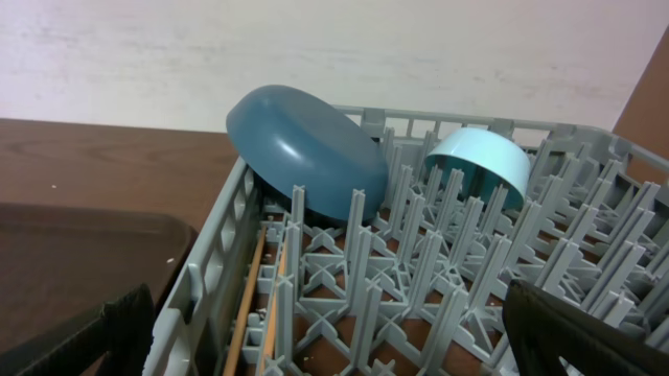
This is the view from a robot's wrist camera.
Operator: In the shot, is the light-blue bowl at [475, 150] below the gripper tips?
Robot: no
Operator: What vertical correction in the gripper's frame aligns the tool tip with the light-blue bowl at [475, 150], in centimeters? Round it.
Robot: down by 4 cm
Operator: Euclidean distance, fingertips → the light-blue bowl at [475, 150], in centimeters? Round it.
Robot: 30 cm
